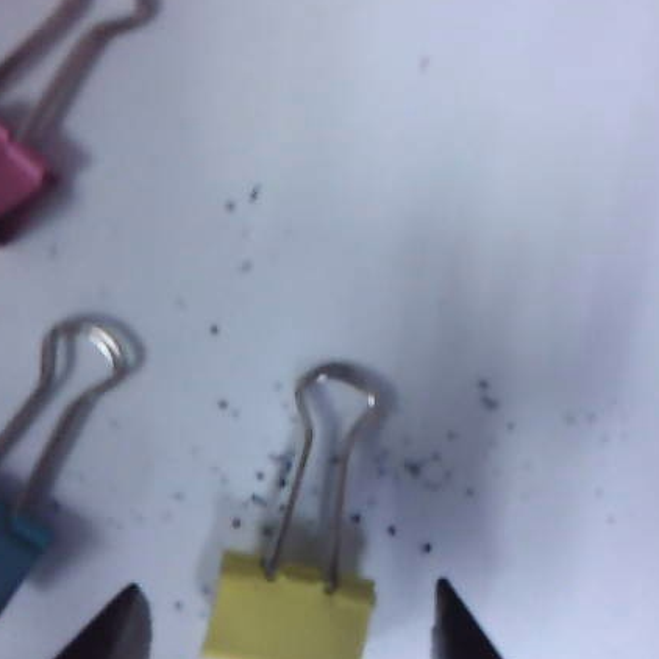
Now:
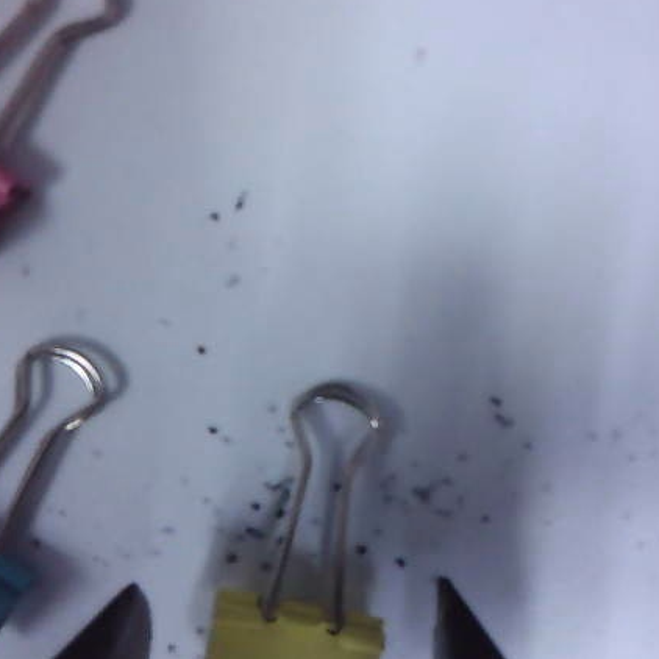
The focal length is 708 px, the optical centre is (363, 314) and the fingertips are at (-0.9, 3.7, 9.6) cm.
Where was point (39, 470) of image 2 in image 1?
[61, 438]
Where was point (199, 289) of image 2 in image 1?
[212, 273]
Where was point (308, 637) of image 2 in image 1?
[306, 596]
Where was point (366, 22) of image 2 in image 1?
[372, 28]
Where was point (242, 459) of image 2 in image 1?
[249, 432]
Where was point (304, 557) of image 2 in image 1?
[303, 524]
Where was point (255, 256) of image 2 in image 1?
[264, 244]
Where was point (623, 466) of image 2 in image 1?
[596, 446]
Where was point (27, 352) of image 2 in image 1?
[52, 327]
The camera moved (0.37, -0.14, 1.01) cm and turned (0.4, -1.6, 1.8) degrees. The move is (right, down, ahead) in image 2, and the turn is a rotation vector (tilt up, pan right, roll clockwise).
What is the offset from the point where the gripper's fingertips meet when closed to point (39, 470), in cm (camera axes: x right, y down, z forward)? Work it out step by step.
Same point in image 1: (61, 438)
Lens distortion: small
With the camera's turn undone = (61, 438) rotated by (-0.4, 1.6, -1.8) degrees = (88, 451)
Parallax in x = 88 - 39 = 49 px
Pixels from centre = 88 - 363 = -275 px
Depth = (focal length * move right - pixels from centre * move ahead) / parallax = (708 * 0.37 - (-275) * 1.01) / 49 = (261.96 - (-277.75)) / 49 = 539.71 / 49 = 11.0 cm
Right of the camera = (x - centre x) * depth / focal length = (39 - 363) * 11.0 / 708 = -5.0 cm
Down from the camera = (y - centre y) * depth / focal length = (470 - 314) * 11.0 / 708 = 2.4 cm
From the fingertips = (right, down, depth) - fingertips = (-5.0, 2.4, 11.0) - (-0.9, 3.7, 9.6) = (-4.1, -1.3, 1.4) cm
Would the fingertips close on that exact spot? no
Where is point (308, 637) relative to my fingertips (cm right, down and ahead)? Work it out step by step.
Same point in image 1: (306, 596)
Lens distortion: small
With the camera's turn undone = (306, 596) rotated by (-0.4, 1.6, -1.8) degrees = (335, 603)
Parallax in y = 603 - 637 = -34 px
Pixels from centre = 603 - 314 = 289 px
Depth = (focal length * move down - pixels from centre * move ahead) / parallax = (708 * (-0.14) - 289 * 1.01) / (-34) = (-99.12 - 291.89) / (-34) = -391.01 / (-34) = 11.5 cm
Right of the camera = (x - centre x) * depth / focal length = (308 - 363) * 11.5 / 708 = -0.9 cm
Down from the camera = (y - centre y) * depth / focal length = (637 - 314) * 11.5 / 708 = 5.2 cm
From the fingertips = (right, down, depth) - fingertips = (-0.9, 5.2, 11.5) - (-0.9, 3.7, 9.6) = (0.0, 1.5, 1.9) cm
Would the fingertips close on that exact spot? no
